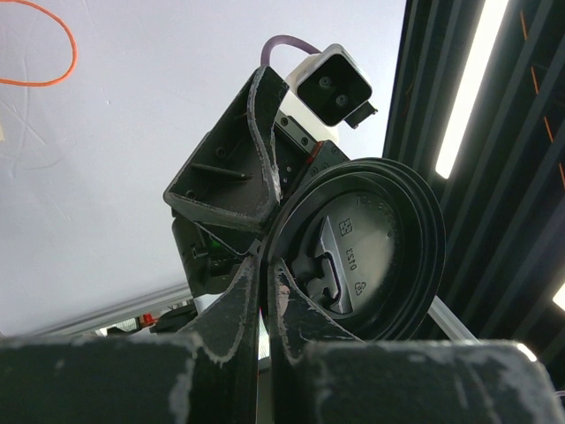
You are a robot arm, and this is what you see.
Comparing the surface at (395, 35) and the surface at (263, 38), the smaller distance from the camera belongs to the surface at (263, 38).
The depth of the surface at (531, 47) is 5.9 feet.
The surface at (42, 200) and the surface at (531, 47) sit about 6.9 feet from each other.
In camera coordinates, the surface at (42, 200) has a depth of 2.2 feet.
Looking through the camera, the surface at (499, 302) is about 7.6 feet away.
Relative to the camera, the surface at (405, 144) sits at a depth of 8.1 feet.
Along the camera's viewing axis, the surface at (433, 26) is 7.1 feet out.
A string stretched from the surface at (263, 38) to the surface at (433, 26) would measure 6.2 feet.
